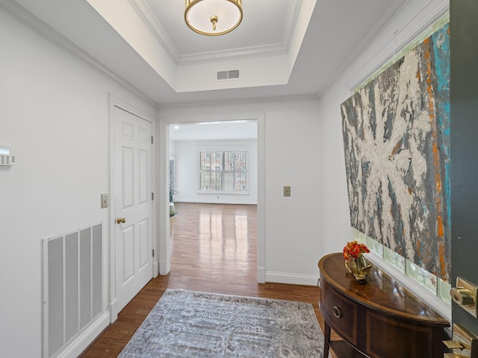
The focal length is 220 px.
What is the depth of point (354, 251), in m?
1.28
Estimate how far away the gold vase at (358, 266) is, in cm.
126.4
